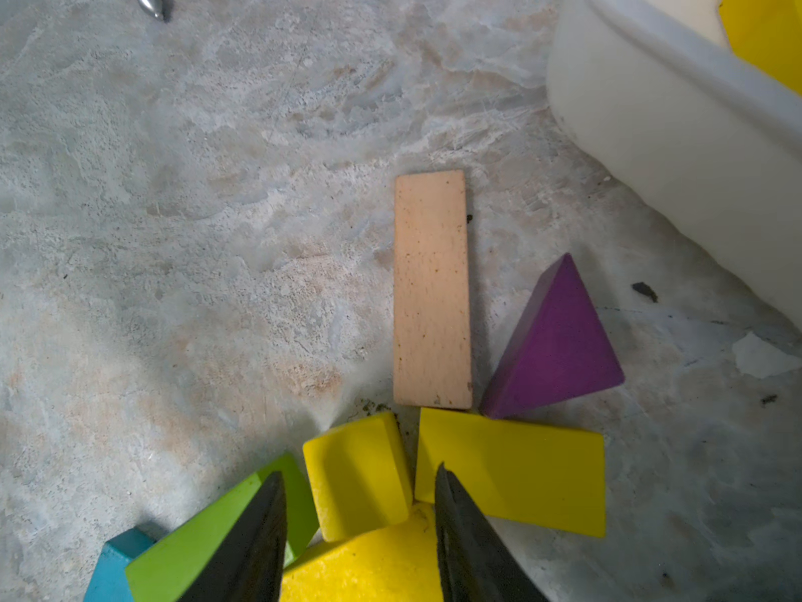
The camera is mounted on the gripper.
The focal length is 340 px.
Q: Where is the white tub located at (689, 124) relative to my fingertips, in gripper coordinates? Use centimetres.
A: right: 9.3, up: 8.6 and forward: 4.2
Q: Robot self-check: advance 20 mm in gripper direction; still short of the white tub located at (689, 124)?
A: yes
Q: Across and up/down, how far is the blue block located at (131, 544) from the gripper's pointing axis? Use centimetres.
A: left: 9.5 and down: 6.4
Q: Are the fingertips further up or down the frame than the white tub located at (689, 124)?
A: down
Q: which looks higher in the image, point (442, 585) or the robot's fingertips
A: the robot's fingertips
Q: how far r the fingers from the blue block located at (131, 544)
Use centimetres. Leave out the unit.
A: 11.6
